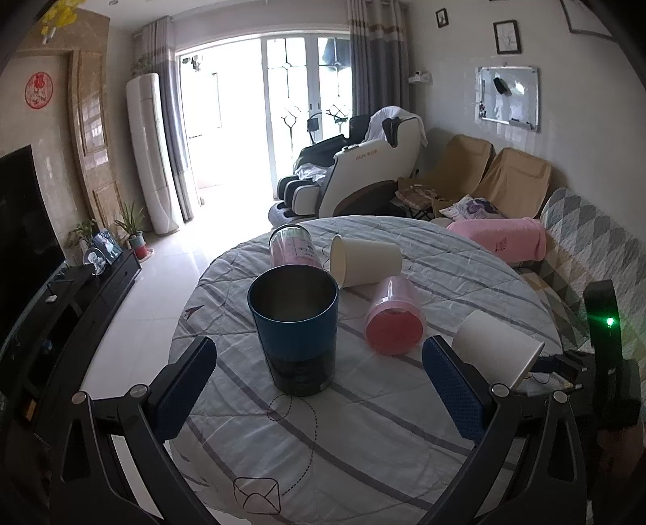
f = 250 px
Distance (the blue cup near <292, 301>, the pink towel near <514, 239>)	105 cm
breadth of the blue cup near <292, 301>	6 cm
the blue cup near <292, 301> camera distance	21 cm
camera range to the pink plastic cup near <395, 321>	23 cm
